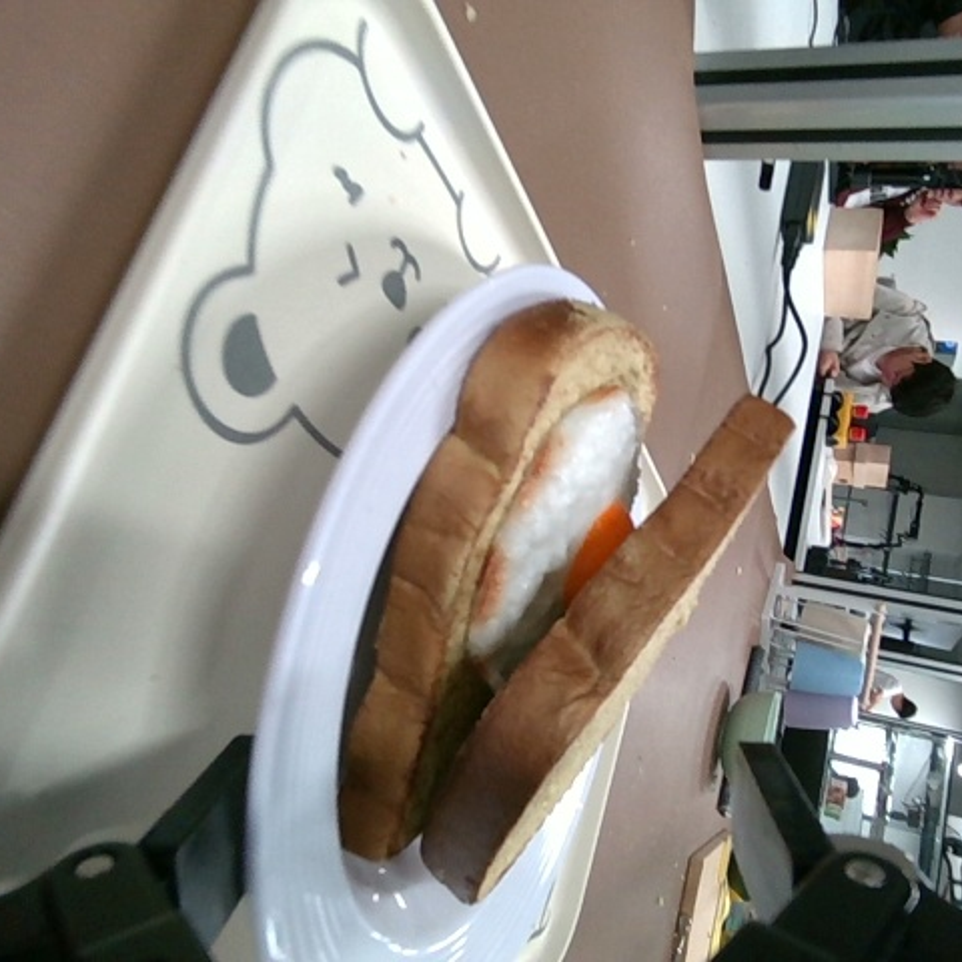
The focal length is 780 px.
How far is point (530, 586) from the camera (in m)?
0.185
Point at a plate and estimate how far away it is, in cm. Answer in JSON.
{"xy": [325, 902], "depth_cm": 15.4}
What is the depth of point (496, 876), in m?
0.189
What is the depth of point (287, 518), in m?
0.181
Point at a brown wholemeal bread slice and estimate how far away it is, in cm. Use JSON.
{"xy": [540, 730], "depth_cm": 16.7}
